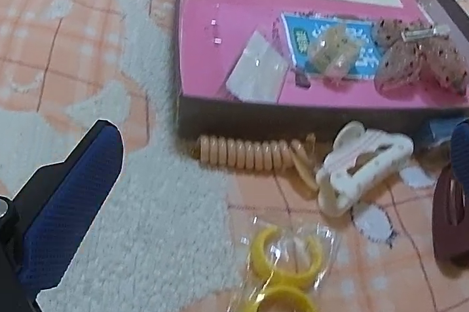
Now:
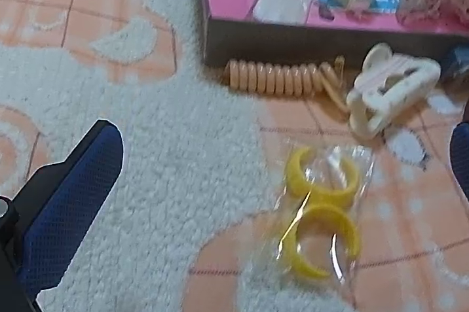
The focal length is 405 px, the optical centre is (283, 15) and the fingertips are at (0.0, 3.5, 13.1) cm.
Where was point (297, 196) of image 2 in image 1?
[261, 276]
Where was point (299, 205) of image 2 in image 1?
[262, 284]
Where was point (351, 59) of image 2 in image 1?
[323, 134]
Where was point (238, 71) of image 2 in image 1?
[208, 146]
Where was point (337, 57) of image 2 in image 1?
[308, 135]
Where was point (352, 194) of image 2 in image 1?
[315, 275]
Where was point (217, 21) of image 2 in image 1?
[189, 99]
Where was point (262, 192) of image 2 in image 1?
[227, 270]
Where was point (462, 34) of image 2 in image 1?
[438, 106]
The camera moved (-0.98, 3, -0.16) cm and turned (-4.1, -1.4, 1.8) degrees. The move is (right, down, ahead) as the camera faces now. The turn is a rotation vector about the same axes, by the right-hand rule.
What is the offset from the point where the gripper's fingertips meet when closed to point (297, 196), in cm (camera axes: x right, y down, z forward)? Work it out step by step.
Same point in image 1: (261, 276)
Lens distortion: too large to triangulate
Depth by eye: about 18.2 cm
Right of the camera: about 0.7 cm
Down from the camera: about 8.8 cm
Offset = (right, down, depth) - fingertips = (0.7, 8.8, 18.2) - (0.0, 3.5, 13.1) = (0.7, 5.3, 5.1) cm
Would closing now pinch that exact spot? no
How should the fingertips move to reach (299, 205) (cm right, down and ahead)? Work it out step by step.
Same point in image 1: (262, 284)
Lens distortion: too large to triangulate
Depth by eye: about 17.5 cm
Right of the camera: about 0.8 cm
Down from the camera: about 8.9 cm
Offset = (right, down, depth) - fingertips = (0.8, 8.9, 17.5) - (0.0, 3.5, 13.1) = (0.8, 5.4, 4.4) cm
Would closing now pinch that exact spot? no
